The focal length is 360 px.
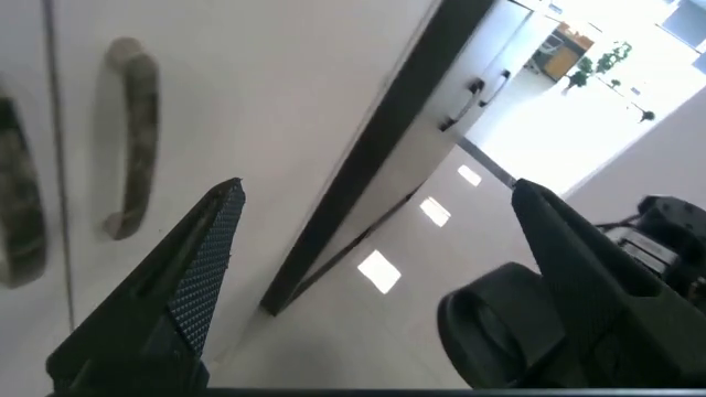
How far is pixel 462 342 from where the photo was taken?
1.273 feet
